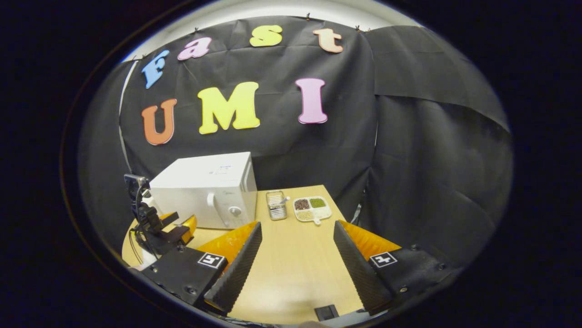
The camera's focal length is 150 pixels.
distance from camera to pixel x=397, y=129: 613 mm.
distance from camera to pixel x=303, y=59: 615 mm.
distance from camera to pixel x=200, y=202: 418 mm.
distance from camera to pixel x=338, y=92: 713 mm.
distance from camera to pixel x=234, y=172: 491 mm.
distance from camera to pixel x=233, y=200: 437 mm.
